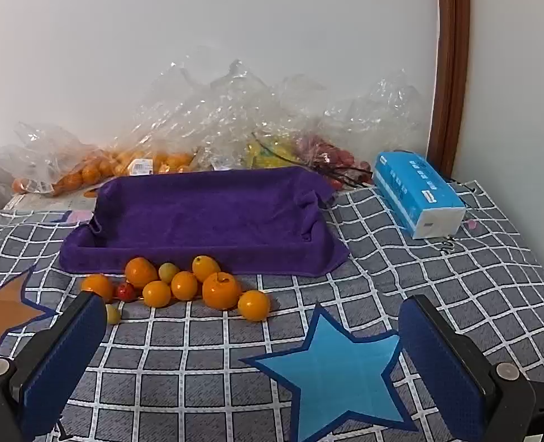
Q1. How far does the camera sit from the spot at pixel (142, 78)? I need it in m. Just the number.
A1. 0.617

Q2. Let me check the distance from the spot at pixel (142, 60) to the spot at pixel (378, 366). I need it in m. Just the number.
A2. 0.654

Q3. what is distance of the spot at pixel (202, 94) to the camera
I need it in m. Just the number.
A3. 0.605

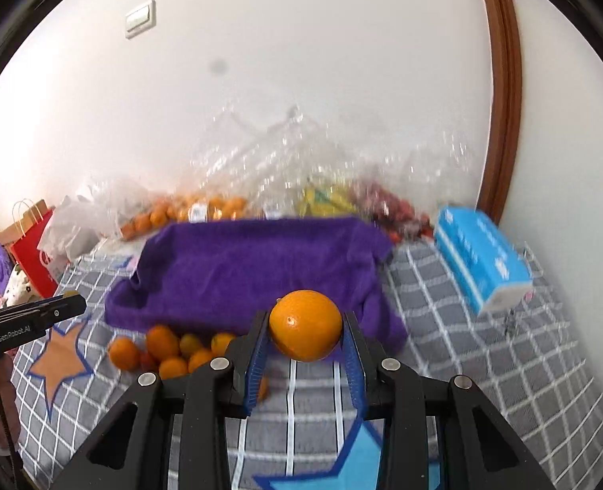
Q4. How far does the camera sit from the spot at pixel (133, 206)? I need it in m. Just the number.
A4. 0.397

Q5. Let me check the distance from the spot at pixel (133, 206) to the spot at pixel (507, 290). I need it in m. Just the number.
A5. 0.611

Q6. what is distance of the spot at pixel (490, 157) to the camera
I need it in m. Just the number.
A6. 0.418

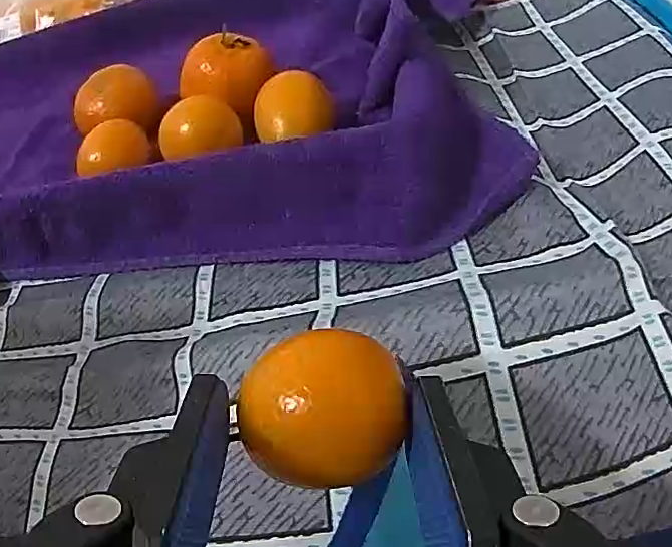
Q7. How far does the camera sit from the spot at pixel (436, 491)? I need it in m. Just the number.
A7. 0.092

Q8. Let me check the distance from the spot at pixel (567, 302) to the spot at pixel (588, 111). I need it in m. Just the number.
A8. 0.114

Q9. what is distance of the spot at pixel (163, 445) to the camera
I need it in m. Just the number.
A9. 0.094

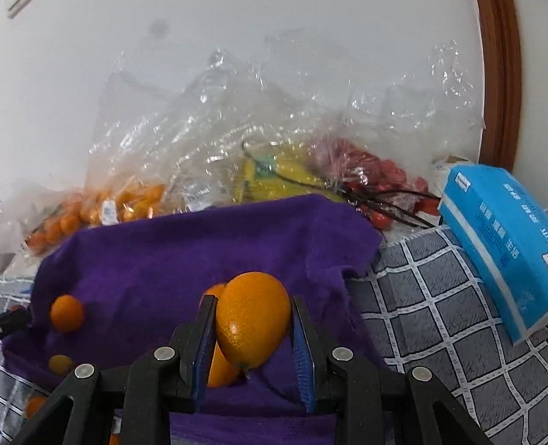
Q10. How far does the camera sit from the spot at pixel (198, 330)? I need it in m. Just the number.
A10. 0.085

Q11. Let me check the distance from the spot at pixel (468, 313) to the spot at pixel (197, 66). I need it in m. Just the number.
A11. 0.420

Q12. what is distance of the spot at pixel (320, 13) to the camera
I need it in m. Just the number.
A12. 0.281

